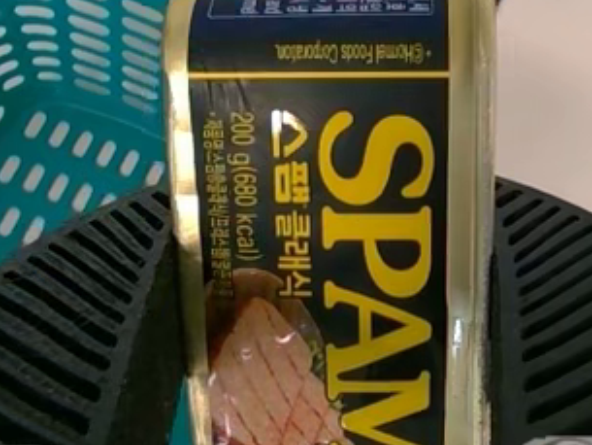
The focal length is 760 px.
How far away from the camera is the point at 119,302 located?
105mm

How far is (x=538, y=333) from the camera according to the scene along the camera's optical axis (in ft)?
0.301

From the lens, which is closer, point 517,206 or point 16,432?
point 16,432

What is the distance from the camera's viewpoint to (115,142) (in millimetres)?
582

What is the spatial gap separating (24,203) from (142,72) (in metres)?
0.128

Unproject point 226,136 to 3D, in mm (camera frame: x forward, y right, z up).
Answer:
(111, -10, 12)

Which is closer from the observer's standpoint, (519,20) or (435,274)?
(435,274)

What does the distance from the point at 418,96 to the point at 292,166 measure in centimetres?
2.1

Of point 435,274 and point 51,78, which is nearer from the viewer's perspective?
point 435,274

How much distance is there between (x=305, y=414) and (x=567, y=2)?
354mm

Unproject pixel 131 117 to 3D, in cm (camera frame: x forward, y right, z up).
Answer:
(57.7, -12.1, 7.8)

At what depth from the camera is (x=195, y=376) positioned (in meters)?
0.121

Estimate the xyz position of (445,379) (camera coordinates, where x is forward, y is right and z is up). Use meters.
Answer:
(0.115, 0.023, -0.024)

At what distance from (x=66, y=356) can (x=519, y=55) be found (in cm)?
34.3

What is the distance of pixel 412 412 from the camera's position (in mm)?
117

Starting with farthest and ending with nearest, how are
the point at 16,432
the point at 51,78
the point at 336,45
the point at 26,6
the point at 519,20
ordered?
the point at 51,78, the point at 26,6, the point at 519,20, the point at 336,45, the point at 16,432

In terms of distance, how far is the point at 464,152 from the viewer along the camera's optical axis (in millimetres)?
106

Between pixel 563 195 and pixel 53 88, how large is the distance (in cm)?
37.7

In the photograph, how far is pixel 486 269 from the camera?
0.355 ft

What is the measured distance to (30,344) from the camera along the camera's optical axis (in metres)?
0.096

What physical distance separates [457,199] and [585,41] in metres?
0.334

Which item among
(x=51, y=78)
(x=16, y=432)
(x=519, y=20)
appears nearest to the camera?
(x=16, y=432)

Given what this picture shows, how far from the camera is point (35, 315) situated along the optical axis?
0.333ft
